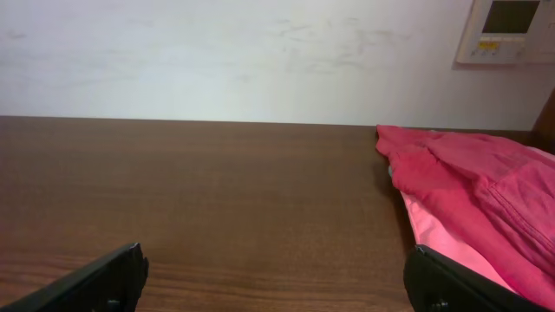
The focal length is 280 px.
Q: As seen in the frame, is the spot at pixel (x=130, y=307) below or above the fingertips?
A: Below
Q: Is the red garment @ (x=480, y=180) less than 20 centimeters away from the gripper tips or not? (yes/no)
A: No
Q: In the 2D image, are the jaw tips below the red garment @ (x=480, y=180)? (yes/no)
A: Yes
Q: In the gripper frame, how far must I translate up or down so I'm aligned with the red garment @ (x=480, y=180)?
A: Down by 8.8 centimeters
